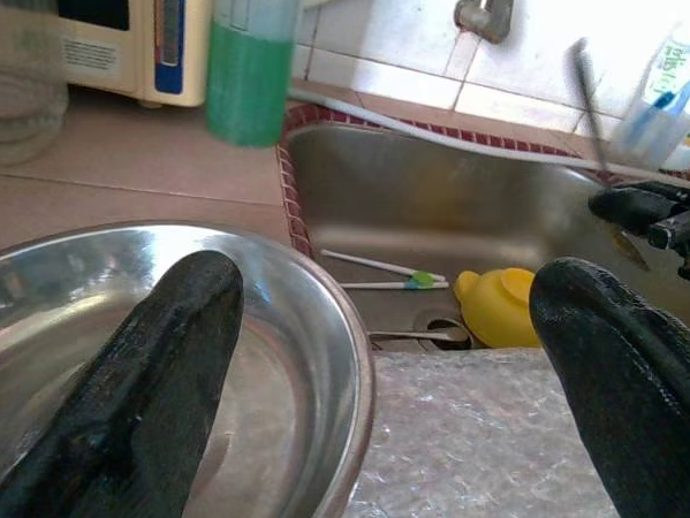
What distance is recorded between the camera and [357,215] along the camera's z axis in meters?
0.545

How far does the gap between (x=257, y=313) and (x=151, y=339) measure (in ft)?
0.401

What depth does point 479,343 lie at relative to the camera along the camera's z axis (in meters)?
0.492

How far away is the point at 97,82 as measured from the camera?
0.317 m

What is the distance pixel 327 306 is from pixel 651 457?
0.117 meters

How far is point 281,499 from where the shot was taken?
0.144 metres

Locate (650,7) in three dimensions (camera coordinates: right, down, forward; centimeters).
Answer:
(37.2, -30.7, 54.4)

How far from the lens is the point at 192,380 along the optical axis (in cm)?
7.6

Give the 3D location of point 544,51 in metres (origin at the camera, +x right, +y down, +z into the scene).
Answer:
(0.245, -0.256, 0.554)

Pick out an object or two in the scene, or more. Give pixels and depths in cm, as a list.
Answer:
- shiny steel bowl [320, 322]: 17.2 cm

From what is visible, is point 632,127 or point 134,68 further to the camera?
point 632,127

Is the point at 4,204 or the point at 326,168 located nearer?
the point at 4,204

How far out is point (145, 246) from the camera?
0.605 feet

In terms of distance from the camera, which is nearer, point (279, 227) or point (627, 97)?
point (279, 227)

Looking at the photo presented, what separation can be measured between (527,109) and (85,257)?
57.7 centimetres

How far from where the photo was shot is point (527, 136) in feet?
1.891

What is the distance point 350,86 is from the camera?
0.538 meters

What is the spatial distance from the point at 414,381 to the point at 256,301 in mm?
73
